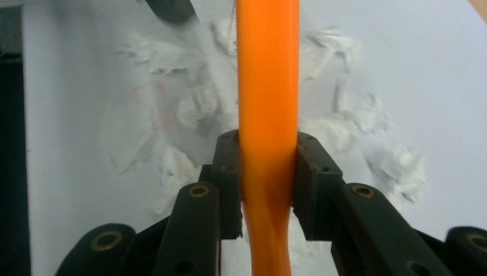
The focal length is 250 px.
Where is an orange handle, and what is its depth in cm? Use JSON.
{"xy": [268, 17], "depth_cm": 7.9}
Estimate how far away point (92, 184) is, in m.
0.18
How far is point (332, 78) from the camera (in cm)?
24.5
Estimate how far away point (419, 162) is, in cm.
19.9
